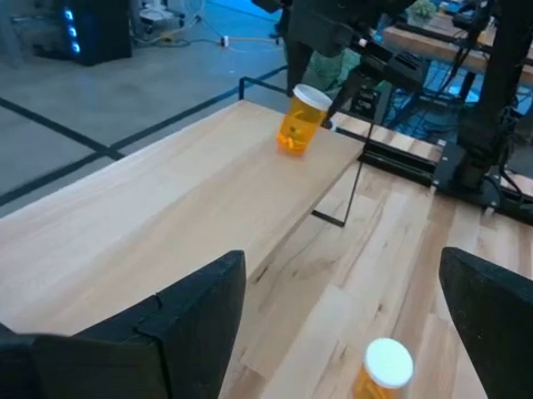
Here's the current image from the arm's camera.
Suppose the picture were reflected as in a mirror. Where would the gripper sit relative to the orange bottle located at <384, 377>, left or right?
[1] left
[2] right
2

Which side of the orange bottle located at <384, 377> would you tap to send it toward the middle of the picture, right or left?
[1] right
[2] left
1

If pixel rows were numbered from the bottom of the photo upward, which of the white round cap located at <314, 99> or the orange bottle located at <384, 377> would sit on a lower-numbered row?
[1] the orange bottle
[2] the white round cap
1

